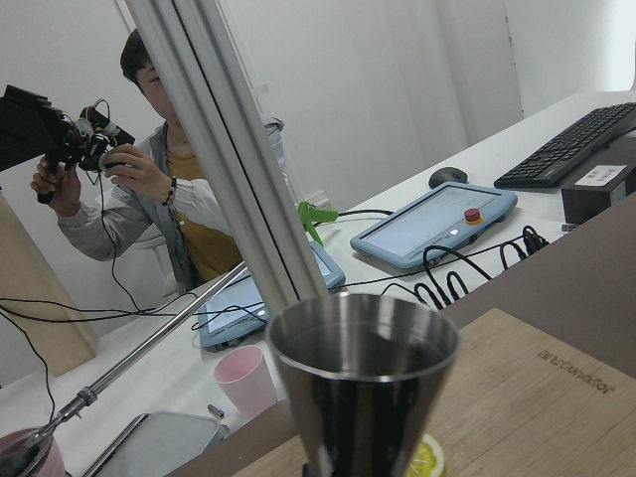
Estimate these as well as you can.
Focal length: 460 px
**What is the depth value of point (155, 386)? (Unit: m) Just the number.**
0.825

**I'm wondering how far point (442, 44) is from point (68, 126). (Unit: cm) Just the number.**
189.9

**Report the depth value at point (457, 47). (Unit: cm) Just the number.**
222.2

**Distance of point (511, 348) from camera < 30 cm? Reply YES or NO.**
NO.

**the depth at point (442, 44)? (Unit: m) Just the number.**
2.271

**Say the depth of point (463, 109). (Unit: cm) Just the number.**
239.2

